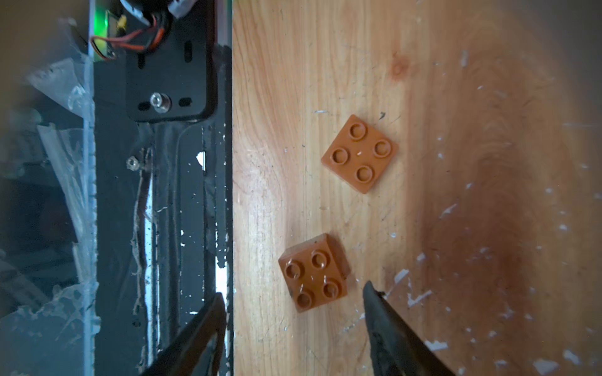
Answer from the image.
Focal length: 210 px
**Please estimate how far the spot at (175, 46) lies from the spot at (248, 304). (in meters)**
The distance is about 0.180m.

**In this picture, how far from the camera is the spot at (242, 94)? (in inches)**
That's 5.9in.

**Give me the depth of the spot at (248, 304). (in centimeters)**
Somewhere near 14.6cm.

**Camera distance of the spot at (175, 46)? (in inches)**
Depth: 6.1in.

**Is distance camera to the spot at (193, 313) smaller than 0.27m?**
yes

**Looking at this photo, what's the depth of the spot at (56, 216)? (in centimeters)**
Its depth is about 17.5cm.

